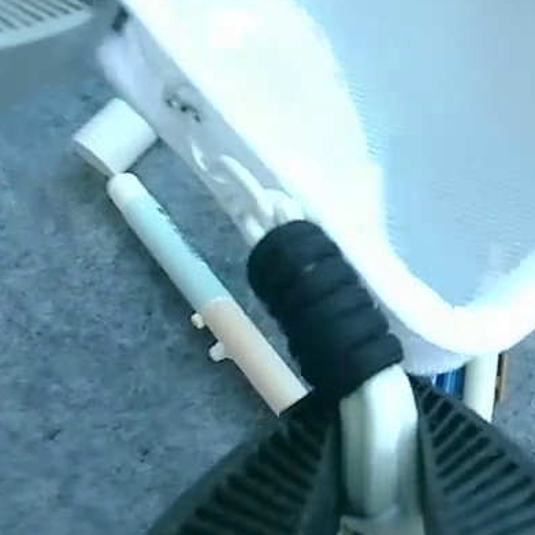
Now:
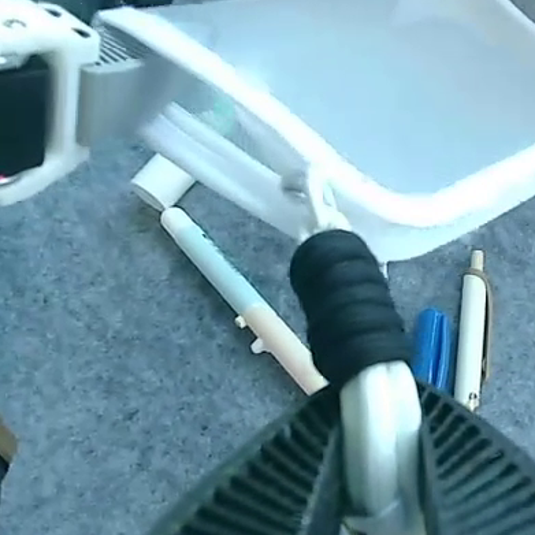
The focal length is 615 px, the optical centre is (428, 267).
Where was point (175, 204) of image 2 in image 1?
[128, 169]
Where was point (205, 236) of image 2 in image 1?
[162, 210]
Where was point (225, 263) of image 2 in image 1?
[183, 246]
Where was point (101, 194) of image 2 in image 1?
[38, 154]
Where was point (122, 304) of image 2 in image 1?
[53, 292]
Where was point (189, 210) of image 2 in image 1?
[144, 177]
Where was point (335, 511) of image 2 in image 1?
on the gripper
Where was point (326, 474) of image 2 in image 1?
on the gripper
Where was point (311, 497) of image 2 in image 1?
on the gripper
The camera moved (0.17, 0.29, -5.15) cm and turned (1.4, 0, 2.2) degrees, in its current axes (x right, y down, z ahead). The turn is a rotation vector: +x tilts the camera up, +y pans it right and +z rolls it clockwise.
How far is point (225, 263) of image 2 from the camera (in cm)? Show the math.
In image 1: (183, 246)
Lens distortion: small
Corrected for the turn = (183, 246) rotated by (-1.4, 0, -2.2) degrees = (183, 270)
Disparity in x = 183 - 225 = -42 px
Pixels from centre = 183 - 428 = -245 px
Depth = (focal length * move right - pixels from centre * move ahead) / disparity = (615 * 0.17 - (-245) * (-5.15)) / (-42) = (104.55 - 1261.75) / (-42) = -1157.2 / (-42) = 27.6 cm
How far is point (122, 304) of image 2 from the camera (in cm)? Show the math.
In image 1: (53, 292)
Lens distortion: small
Corrected for the turn = (53, 292) rotated by (-1.4, 0, -2.2) degrees = (54, 321)
Disparity in x = 54 - 122 = -68 px
Pixels from centre = 54 - 428 = -374 px
Depth = (focal length * move right - pixels from centre * move ahead) / disparity = (615 * 0.17 - (-374) * (-5.15)) / (-68) = (104.55 - 1926.1) / (-68) = -1821.55 / (-68) = 26.8 cm
